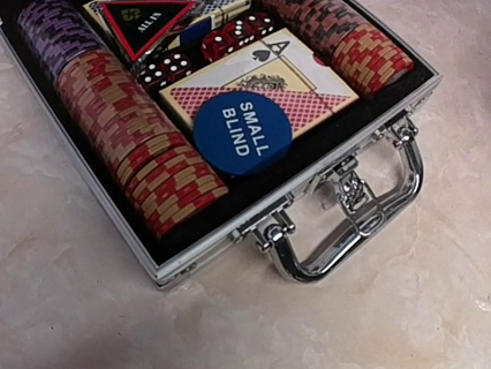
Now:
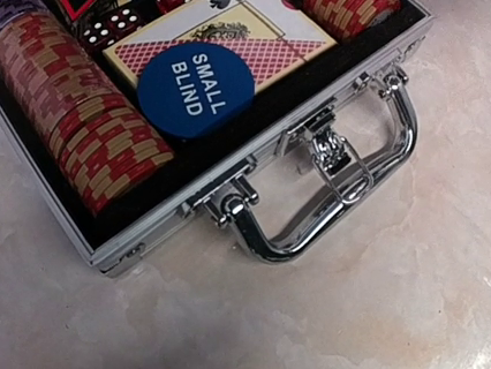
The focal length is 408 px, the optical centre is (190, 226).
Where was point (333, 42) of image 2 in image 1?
[356, 96]
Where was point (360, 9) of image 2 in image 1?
[380, 70]
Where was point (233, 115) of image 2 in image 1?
[275, 158]
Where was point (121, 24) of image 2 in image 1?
[173, 68]
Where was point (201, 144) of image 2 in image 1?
[250, 181]
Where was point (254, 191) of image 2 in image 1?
[291, 223]
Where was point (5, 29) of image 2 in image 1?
[71, 63]
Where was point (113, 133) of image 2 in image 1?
[179, 167]
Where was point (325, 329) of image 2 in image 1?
[343, 340]
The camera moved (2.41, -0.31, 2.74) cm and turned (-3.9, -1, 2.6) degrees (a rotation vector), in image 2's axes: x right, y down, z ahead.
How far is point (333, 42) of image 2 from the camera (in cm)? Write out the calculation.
Match in image 1: (356, 96)
Lens distortion: too large to triangulate
Depth by eye: about 16.9 cm
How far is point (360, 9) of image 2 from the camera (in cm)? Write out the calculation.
Match in image 1: (380, 70)
Lens distortion: too large to triangulate
Depth by eye: about 15.6 cm
